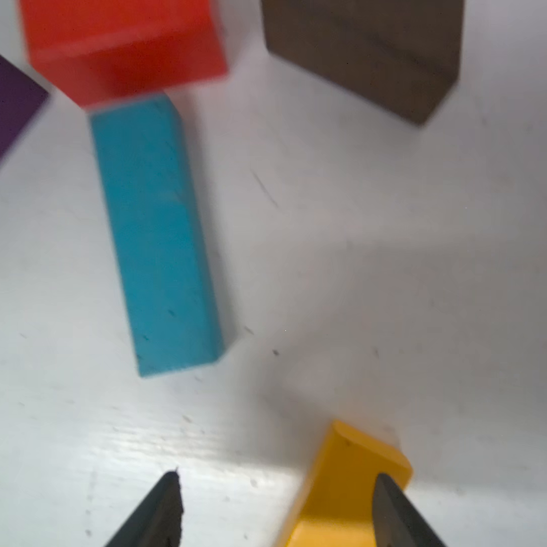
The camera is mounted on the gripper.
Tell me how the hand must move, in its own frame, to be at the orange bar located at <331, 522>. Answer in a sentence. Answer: Measured from the fingertips in the end effector's frame, the orange bar located at <331, 522> lies 22 mm to the right, 30 mm down and 11 mm forward.
